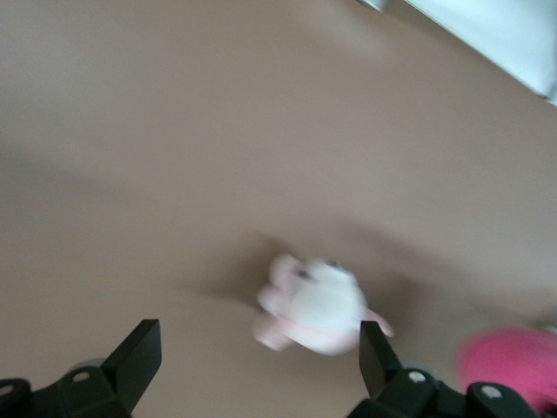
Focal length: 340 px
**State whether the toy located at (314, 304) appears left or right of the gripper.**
Right.

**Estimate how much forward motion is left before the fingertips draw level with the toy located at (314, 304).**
9.0 inches.

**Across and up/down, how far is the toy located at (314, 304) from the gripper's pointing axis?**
Right 1.9 inches; down 2.6 inches.

